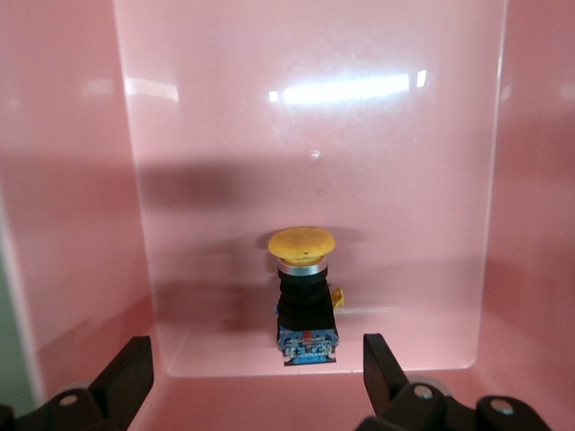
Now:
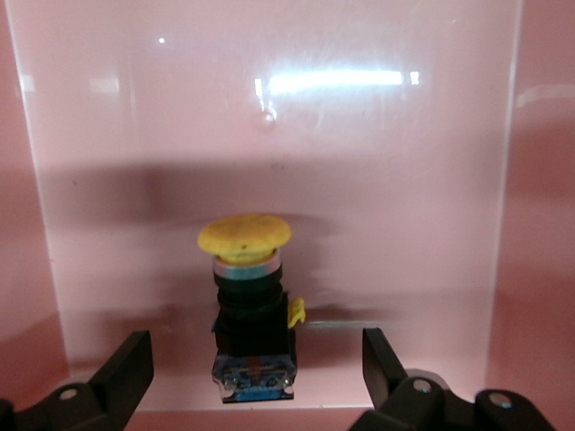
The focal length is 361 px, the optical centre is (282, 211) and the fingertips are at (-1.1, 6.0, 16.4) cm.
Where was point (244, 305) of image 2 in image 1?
[300, 294]
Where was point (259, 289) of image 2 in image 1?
[311, 283]
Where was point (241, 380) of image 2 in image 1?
[298, 348]
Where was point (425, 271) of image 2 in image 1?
[431, 265]
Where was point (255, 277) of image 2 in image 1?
[309, 274]
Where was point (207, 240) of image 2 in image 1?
[278, 248]
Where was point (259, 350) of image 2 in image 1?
[311, 326]
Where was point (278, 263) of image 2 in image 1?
[325, 264]
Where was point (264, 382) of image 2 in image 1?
[315, 349]
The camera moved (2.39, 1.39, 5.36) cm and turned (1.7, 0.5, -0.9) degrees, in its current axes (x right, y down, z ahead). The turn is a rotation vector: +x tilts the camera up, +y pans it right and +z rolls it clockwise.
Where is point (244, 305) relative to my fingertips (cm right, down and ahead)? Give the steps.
Same point in image 1: (300, 294)
Lens distortion: small
With the camera's turn undone = (300, 294) rotated by (-1.7, -0.5, 0.9) degrees = (296, 306)
Disparity in x = 296 − 244 = 52 px
Pixels from centre = 296 − 282 = 14 px
Depth = (focal length × move right − pixels from centre × move ahead) ÷ disparity = (361 × 2.39 − 14 × 5.36) ÷ 52 = (862.79 − 75.04) ÷ 52 = 787.75 ÷ 52 = 15.1 cm
Right of the camera = (x − centre x) × depth ÷ focal length = (244 − 282) × 15.1 ÷ 361 = -1.6 cm
Down from the camera = (y − centre y) × depth ÷ focal length = (305 − 211) × 15.1 ÷ 361 = 3.9 cm
Offset = (right, down, depth) − fingertips = (-1.6, 3.9, 15.1) − (-1.1, 6.0, 16.4) = (-0.5, -2.1, -1.3) cm
Between the fingers? no
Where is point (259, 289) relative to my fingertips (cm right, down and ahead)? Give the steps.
Same point in image 1: (311, 283)
Lens distortion: small
With the camera's turn undone = (311, 283) rotated by (-1.7, -0.5, 0.9) degrees = (307, 295)
Disparity in x = 307 − 259 = 48 px
Pixels from centre = 307 − 282 = 25 px
Depth = (focal length × move right − pixels from centre × move ahead) ÷ disparity = (361 × 2.39 − 25 × 5.36) ÷ 48 = (862.79 − 134) ÷ 48 = 728.79 ÷ 48 = 15.2 cm
Right of the camera = (x − centre x) × depth ÷ focal length = (259 − 282) × 15.2 ÷ 361 = -1.0 cm
Down from the camera = (y − centre y) × depth ÷ focal length = (289 − 211) × 15.2 ÷ 361 = 3.3 cm
Offset = (right, down, depth) − fingertips = (-1.0, 3.3, 15.2) − (-1.1, 6.0, 16.4) = (0.1, -2.7, -1.2) cm
Between the fingers? no
